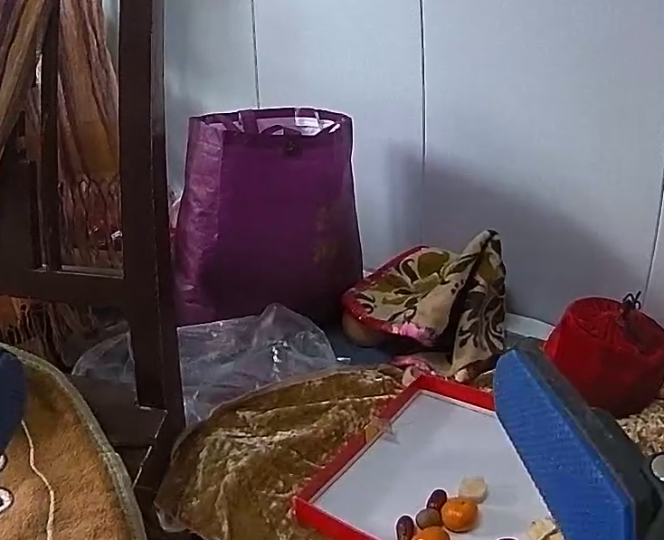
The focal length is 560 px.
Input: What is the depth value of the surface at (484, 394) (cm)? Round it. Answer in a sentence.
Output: Along the camera's viewing axis, the surface at (484, 394) is 64 cm out.
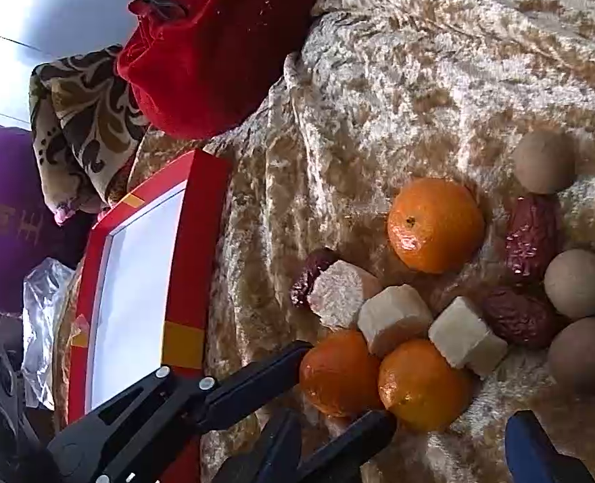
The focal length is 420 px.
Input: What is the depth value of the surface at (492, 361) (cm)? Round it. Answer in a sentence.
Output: Along the camera's viewing axis, the surface at (492, 361) is 12 cm out.
